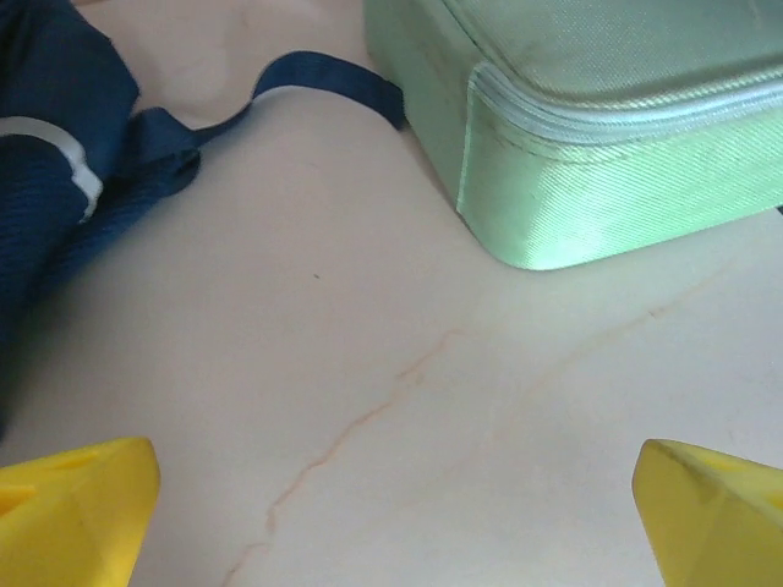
| tip-to-bag located at (x=596, y=129) offset | 69 millimetres to the right / 49 millimetres up / 104 millimetres forward |
